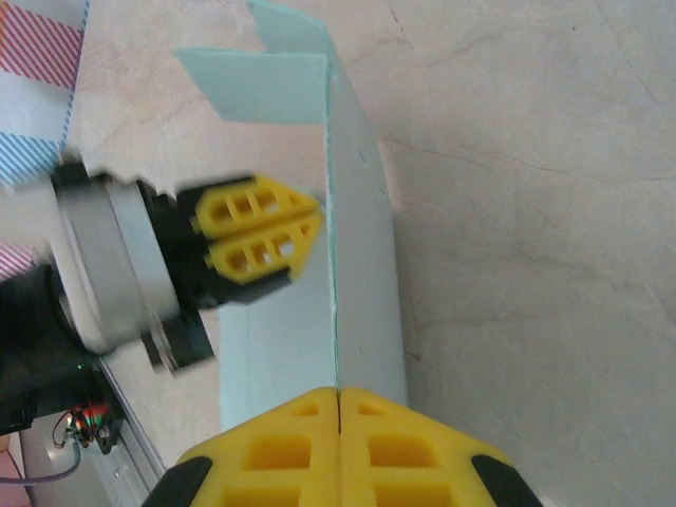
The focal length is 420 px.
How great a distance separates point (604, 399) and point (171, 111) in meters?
0.420

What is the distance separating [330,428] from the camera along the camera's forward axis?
0.238 ft

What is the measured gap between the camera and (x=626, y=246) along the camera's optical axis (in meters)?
0.172

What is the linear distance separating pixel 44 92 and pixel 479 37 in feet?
2.159

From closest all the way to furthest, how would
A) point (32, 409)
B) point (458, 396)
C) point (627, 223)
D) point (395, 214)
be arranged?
point (627, 223), point (458, 396), point (395, 214), point (32, 409)

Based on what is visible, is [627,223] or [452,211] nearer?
[627,223]

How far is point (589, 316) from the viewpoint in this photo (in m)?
0.181

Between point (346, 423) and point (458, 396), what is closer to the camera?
point (346, 423)

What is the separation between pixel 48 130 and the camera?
0.639 metres

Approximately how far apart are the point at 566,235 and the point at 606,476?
0.106m

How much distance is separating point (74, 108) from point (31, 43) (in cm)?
9.8

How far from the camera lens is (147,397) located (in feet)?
1.467

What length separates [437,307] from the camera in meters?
0.228

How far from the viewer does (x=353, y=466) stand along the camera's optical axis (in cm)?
6.1

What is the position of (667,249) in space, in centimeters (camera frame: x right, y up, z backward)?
(13.3, 0.2, -16.4)

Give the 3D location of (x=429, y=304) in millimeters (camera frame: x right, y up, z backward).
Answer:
(54, -28, -231)

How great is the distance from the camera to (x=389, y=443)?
71 mm

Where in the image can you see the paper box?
(364,265)
